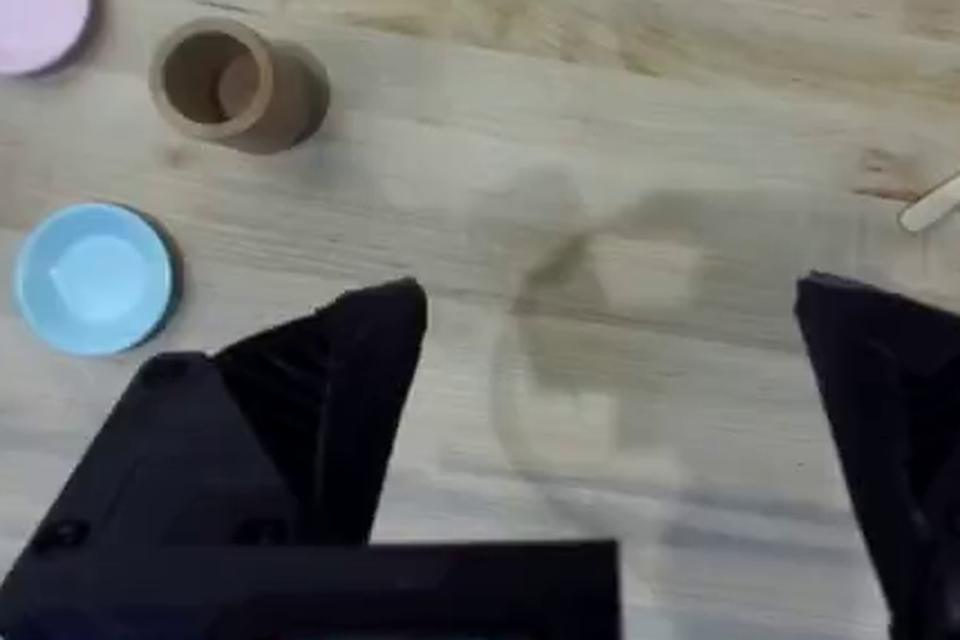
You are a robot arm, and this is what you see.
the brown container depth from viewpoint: 17in
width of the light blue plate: 3in
